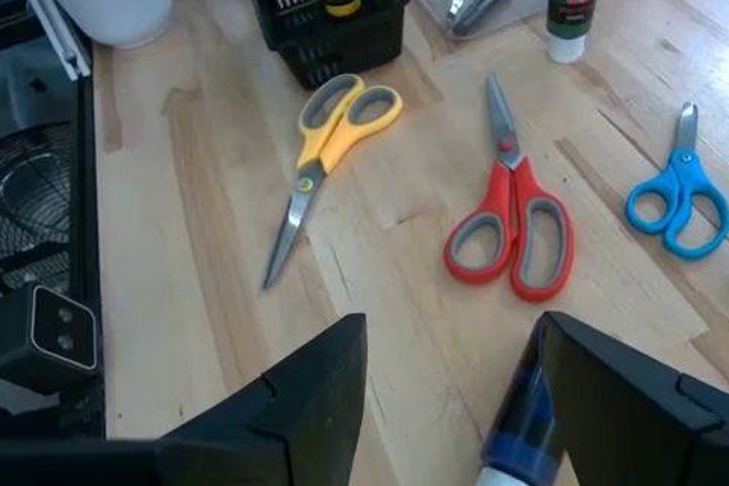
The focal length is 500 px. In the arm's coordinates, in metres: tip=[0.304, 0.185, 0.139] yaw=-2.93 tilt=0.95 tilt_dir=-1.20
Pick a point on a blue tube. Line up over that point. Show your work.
Blue tube: pixel (522, 441)
Spot straight below the gripper: (502, 451)
Offset right in the image: about 0.009 m
Offset up in the image: about 0.003 m
Image right, in the arm's axes = (cos(yaw), sin(yaw)) = (cos(-2.93), sin(-2.93)) = (-0.978, -0.210)
Image up, in the arm's axes = (-sin(yaw), cos(yaw)) = (0.210, -0.978)
Move = offset right * image right + offset up * image up = 0.009 * (-0.978, -0.210) + 0.003 * (0.210, -0.978) = (-0.008, -0.005) m
New position = tip + move = (0.304, 0.185) + (-0.008, -0.005) = (0.296, 0.180) m
Length of the move = sqrt((-0.008)^2 + (-0.005)^2) = 0.009 m
Lined up before the move (within 0.02 m)? 0.009 < 0.02, so yes
